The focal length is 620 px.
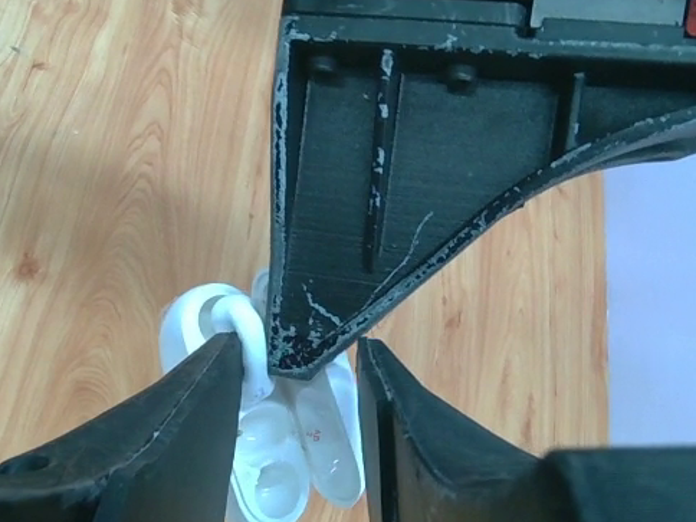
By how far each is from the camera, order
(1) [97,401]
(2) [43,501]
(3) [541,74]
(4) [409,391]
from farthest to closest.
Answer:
1. (1) [97,401]
2. (3) [541,74]
3. (4) [409,391]
4. (2) [43,501]

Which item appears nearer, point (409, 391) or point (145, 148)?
point (409, 391)

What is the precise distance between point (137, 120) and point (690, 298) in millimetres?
565

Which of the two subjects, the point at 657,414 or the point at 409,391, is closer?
the point at 409,391

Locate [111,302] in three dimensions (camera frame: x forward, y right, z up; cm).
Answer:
(37.8, -14.8, -2.6)

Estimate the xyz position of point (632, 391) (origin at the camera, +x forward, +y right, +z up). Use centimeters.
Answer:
(66.4, 30.3, -14.0)

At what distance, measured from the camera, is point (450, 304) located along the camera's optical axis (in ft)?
1.839

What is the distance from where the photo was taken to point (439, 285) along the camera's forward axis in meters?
0.557

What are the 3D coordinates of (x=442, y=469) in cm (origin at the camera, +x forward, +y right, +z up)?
(6.8, 1.0, -2.3)

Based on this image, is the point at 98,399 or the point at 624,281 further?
the point at 624,281

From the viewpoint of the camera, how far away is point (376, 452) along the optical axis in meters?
0.119

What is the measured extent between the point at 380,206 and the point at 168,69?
35.4 centimetres

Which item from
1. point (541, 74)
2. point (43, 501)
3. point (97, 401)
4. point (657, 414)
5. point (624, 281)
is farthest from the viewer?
point (624, 281)

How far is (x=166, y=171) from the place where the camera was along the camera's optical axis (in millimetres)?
421

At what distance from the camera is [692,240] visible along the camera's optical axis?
2.180ft

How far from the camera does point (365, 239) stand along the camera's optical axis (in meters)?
0.140

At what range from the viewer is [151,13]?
0.442m

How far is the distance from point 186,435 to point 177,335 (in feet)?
0.205

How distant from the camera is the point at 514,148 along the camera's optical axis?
5.20 inches

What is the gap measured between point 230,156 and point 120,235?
107 millimetres

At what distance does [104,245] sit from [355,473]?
0.285 metres

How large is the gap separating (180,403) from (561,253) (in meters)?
0.643

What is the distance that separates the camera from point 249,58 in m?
0.487
